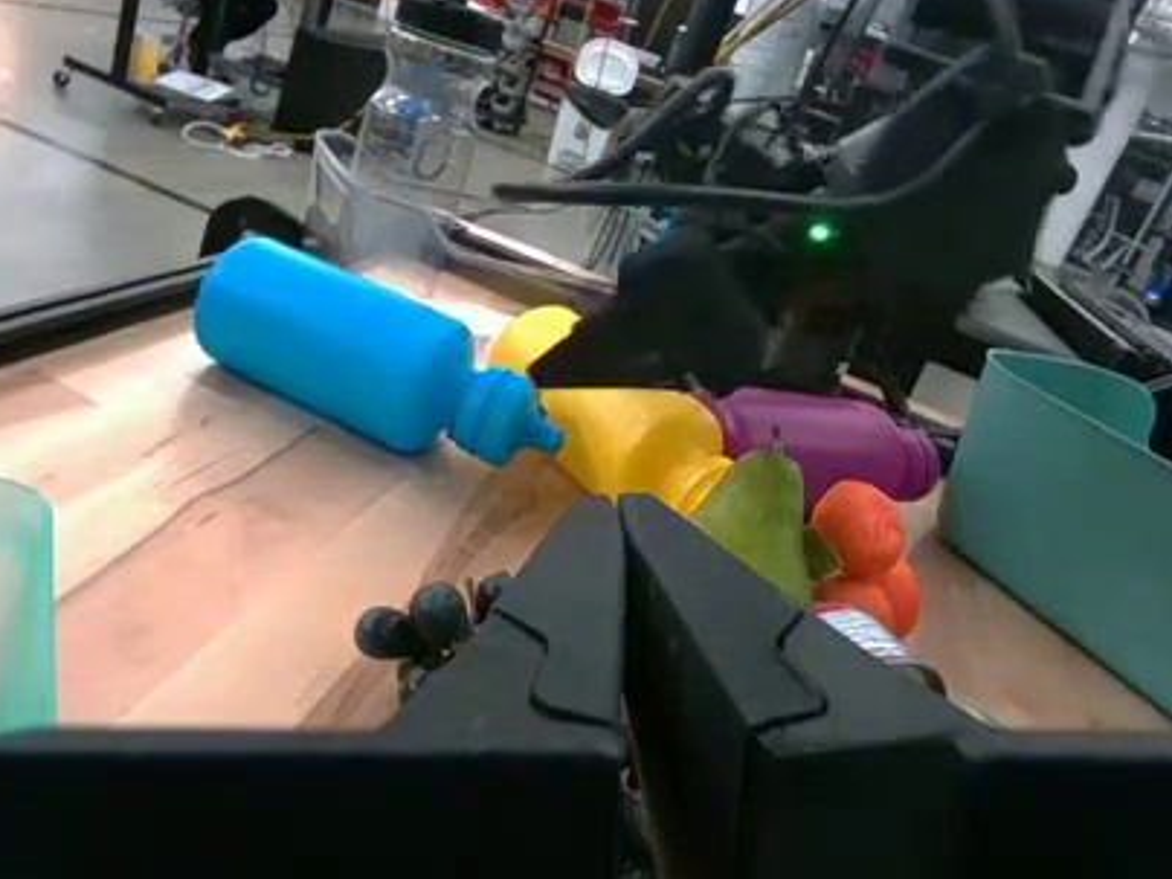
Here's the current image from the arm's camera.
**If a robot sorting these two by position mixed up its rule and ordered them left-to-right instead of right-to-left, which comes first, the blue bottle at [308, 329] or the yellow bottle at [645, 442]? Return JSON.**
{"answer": "the blue bottle"}

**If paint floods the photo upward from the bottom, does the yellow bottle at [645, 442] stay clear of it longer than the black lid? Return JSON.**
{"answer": "no"}

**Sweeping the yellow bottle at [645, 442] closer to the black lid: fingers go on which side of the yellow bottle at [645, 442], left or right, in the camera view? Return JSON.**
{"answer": "right"}

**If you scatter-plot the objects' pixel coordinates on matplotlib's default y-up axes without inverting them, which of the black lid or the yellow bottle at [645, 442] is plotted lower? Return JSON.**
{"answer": "the black lid"}

